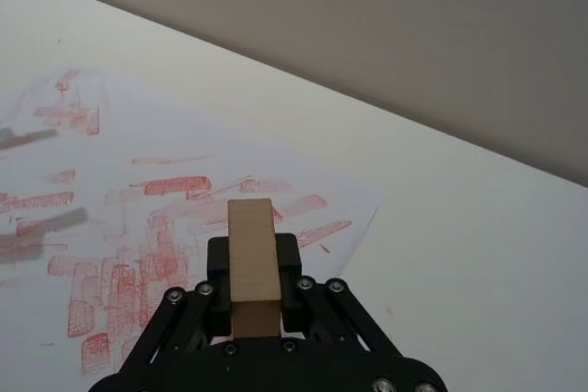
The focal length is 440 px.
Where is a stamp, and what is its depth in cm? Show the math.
Pixel: (253, 263)
Edge pixels: (228, 269), (277, 267)
Apparent size = √((277 − 228)² + (269 − 267)²) = 49 px
Real size ≈ 1.7 cm
Depth = focal length × real size / apparent size = 440 × 1.7 / 49 = 15.3 cm
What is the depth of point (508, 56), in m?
0.30
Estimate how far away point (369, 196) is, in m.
0.28
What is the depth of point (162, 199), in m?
0.27
